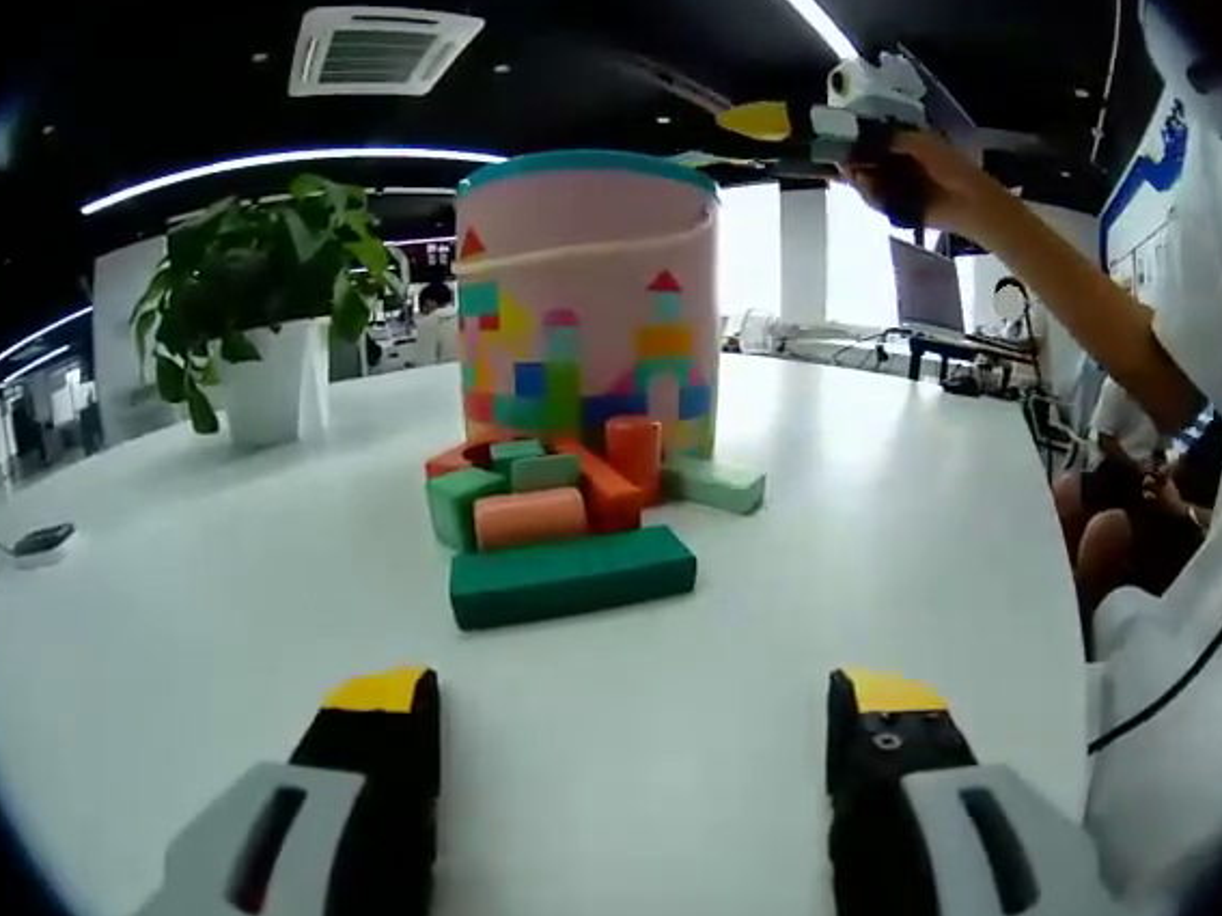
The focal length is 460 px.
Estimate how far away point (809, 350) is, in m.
3.861
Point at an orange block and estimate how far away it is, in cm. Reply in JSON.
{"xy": [531, 518], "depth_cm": 17.9}
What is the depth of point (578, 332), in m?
0.244
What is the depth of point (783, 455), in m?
0.326
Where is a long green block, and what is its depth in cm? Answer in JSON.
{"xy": [572, 576], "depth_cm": 15.6}
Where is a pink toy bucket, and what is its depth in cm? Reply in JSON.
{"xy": [589, 300], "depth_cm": 23.8}
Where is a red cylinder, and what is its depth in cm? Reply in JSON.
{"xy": [636, 455], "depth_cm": 23.2}
